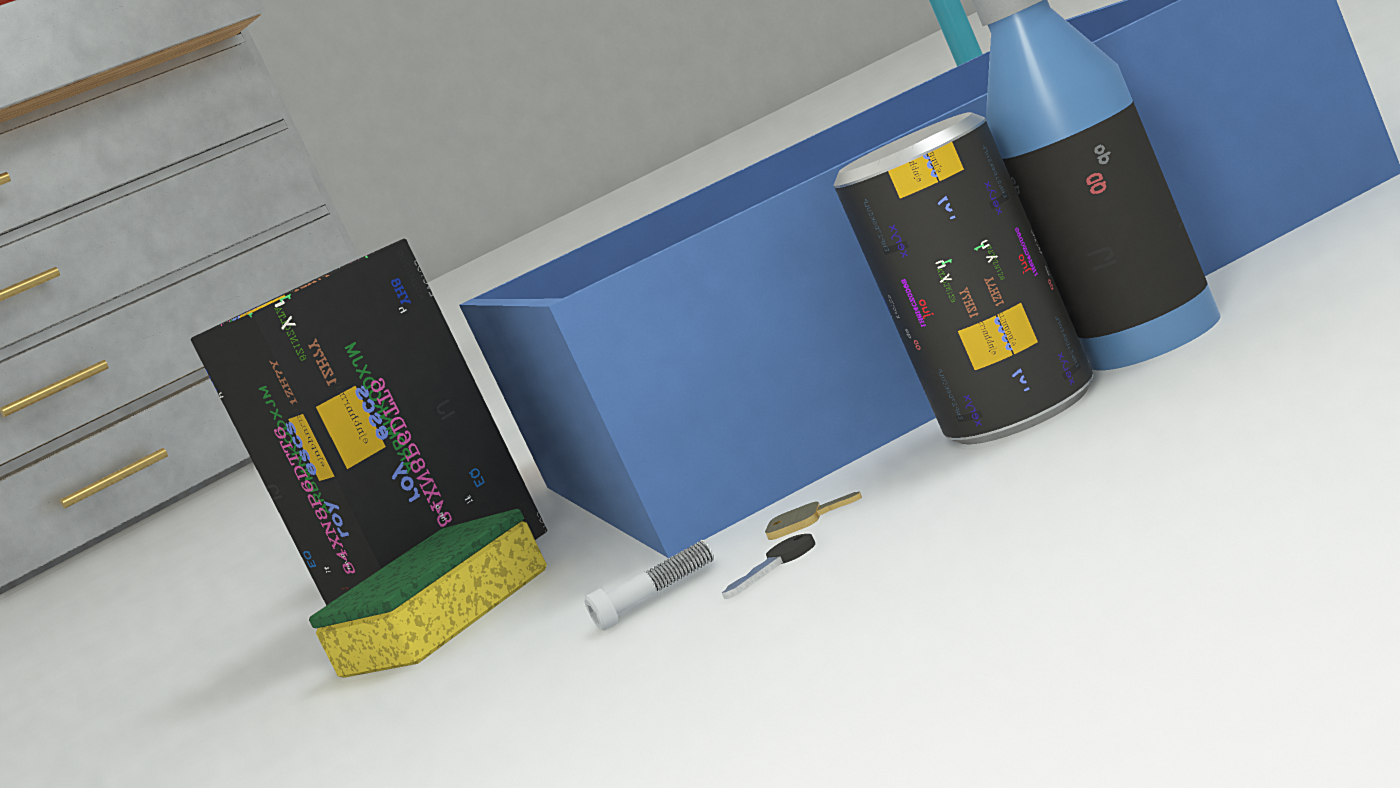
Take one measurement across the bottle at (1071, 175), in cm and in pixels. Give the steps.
Real size ~ 5.6 cm
Edges: (1019, 197), (1149, 143)
Size in the image = sqrt((1149 - 1019)**2 + (197 - 143)**2) = 141 px
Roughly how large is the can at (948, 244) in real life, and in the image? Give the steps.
Real size ~ 12.5 cm
Edges: (903, 137), (1027, 428)
Size in the image = sqrt((1027 - 903)**2 + (428 - 137)**2) = 316 px
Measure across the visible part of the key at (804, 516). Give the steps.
Real size ~ 4.1 cm
Edges: (765, 531), (860, 495)
Size in the image = sqrt((860 - 765)**2 + (531 - 495)**2) = 102 px
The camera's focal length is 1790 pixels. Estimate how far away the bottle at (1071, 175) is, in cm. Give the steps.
Depth = focal length * real size / size in the image = 1790 * 5.6 / 141 = 71.1 cm
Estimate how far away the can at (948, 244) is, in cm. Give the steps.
Depth = focal length * real size / size in the image = 1790 * 12.5 / 316 = 70.8 cm
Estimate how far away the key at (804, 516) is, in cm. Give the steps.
Depth = focal length * real size / size in the image = 1790 * 4.1 / 102 = 72.0 cm
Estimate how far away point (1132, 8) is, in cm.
98.8
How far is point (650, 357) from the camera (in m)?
0.76
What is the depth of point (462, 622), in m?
0.81
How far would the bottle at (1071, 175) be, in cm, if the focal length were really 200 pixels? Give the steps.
Depth = focal length * real size / size in the image = 200 * 5.6 / 141 = 7.9 cm
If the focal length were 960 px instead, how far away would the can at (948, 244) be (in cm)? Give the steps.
Depth = focal length * real size / size in the image = 960 * 12.5 / 316 = 38.0 cm
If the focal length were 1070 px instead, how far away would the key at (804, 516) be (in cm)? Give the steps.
Depth = focal length * real size / size in the image = 1070 * 4.1 / 102 = 43.0 cm
